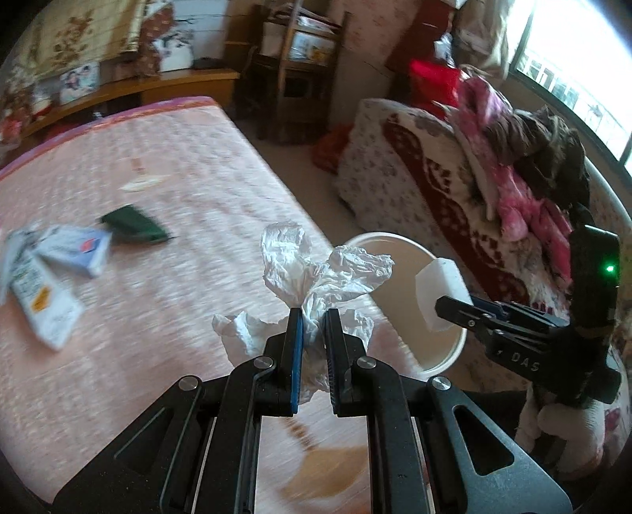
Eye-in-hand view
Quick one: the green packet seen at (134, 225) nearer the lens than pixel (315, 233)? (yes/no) Yes.
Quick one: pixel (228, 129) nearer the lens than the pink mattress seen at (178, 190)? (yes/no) No.
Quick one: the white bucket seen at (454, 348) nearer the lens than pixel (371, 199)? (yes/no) Yes.
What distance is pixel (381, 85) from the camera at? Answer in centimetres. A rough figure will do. 125 cm.
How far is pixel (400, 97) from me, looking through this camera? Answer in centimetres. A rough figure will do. 120 cm.
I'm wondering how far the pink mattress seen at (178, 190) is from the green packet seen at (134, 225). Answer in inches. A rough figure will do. 4 in.
